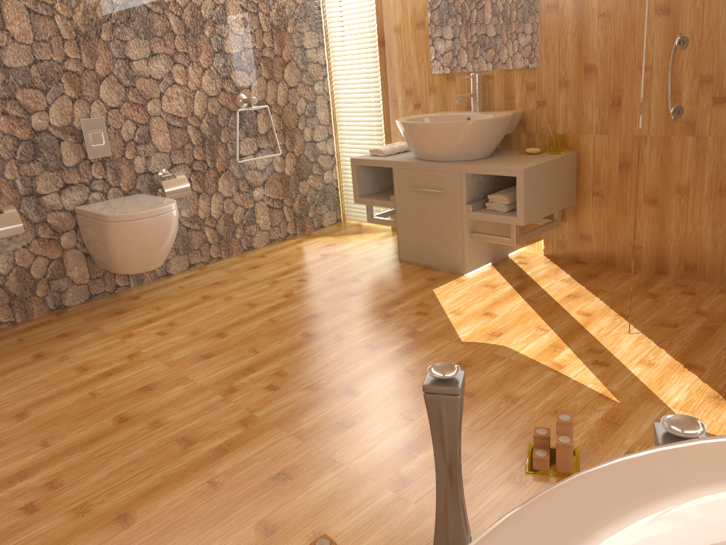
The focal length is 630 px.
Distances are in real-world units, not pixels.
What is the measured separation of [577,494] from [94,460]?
68.2 inches

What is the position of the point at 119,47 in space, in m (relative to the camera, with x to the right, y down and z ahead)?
(-1.25, -1.16, 3.23)

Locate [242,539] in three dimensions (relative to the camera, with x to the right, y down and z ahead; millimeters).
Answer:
(-297, 657, 1547)

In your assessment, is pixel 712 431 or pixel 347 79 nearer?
pixel 712 431

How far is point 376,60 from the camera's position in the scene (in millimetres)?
3934

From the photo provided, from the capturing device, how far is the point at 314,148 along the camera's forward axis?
4.24 meters

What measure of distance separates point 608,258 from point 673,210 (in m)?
0.97

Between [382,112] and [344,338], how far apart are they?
1938mm

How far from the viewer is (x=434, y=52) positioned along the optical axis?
141 inches

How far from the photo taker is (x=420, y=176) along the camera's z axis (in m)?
3.28

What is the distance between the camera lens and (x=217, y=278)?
355 centimetres

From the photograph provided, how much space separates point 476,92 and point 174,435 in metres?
2.36

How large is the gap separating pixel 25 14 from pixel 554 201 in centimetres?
264

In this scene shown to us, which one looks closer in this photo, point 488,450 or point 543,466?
point 543,466

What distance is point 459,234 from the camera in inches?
126

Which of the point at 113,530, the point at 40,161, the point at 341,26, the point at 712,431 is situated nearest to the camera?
the point at 113,530

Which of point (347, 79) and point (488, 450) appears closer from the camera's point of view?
point (488, 450)

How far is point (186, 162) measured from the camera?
11.8ft

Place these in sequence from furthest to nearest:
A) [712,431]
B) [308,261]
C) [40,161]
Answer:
[308,261] → [40,161] → [712,431]

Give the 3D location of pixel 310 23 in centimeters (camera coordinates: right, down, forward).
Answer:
(-34, -160, 405)

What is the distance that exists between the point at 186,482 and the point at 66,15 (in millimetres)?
2397

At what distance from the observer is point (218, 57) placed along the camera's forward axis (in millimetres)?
3627

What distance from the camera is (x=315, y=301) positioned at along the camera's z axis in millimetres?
3076
